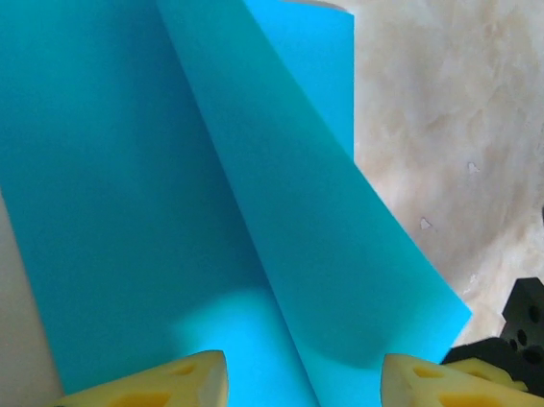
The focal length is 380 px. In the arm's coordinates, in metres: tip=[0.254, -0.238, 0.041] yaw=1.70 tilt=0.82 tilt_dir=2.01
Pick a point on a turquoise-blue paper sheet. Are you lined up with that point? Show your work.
Turquoise-blue paper sheet: pixel (195, 211)
Going straight down, the gripper lands at: (240, 334)
Error right in the image: about -0.012 m
Error up in the image: about 0.038 m
Image right, in the arm's axes = (cos(yaw), sin(yaw)) = (cos(1.70), sin(1.70)) = (-0.129, 0.992)
Image up, in the arm's axes = (-sin(yaw), cos(yaw)) = (-0.992, -0.129)
Move = error right * image right + error up * image up = -0.012 * (-0.129, 0.992) + 0.038 * (-0.992, -0.129) = (-0.036, -0.017) m
Target = tip + move = (0.254, -0.238) + (-0.036, -0.017) = (0.218, -0.255) m
Distance to move = sqrt((-0.036)^2 + (-0.017)^2) = 0.040 m
Lined up (within 0.02 m)? 0.040 >= 0.02, so no
